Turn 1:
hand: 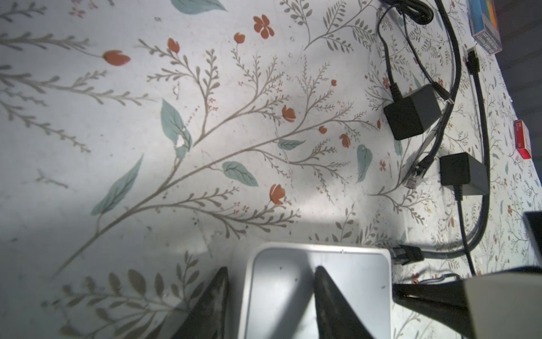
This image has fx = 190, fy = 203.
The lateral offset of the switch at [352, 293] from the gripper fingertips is 0.046 m to the right.
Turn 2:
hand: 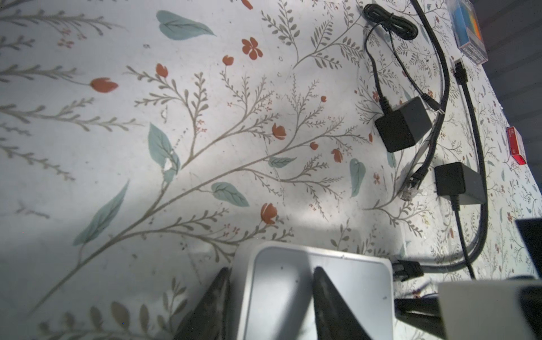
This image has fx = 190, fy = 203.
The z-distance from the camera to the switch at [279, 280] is 0.090 m.
